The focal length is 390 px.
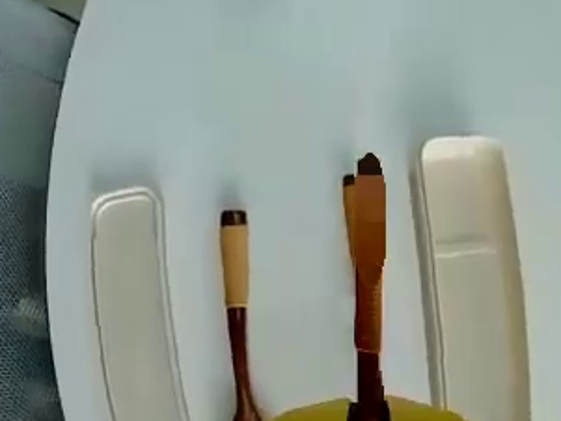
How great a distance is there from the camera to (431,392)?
0.198m

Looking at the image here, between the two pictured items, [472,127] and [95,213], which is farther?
[95,213]

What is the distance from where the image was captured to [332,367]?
211 mm

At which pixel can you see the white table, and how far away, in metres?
(302, 51), 0.261 metres

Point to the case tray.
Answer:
[470, 293]

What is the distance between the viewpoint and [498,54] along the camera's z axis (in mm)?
241

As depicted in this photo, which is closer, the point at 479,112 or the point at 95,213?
the point at 479,112

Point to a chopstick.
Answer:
(369, 276)

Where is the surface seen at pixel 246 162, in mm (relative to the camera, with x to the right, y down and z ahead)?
(-21, -30, 246)

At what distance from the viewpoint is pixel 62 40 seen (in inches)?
12.87

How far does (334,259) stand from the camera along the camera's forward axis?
22.5 cm

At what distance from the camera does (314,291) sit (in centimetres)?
22.3

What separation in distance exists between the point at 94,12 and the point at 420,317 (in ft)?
1.221

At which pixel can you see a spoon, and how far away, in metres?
[235, 330], 0.219 metres

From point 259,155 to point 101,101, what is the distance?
14.1 centimetres

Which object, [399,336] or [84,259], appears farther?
[84,259]

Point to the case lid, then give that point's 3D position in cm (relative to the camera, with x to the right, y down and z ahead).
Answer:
[127, 330], at (-10.1, 7.4, 23.1)

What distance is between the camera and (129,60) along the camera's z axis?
283mm

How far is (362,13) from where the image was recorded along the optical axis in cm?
26.3

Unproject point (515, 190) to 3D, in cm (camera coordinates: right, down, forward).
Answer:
(14.8, -1.4, 21.8)

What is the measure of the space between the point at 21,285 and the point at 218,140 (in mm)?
205

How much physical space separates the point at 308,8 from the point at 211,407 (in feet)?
0.926
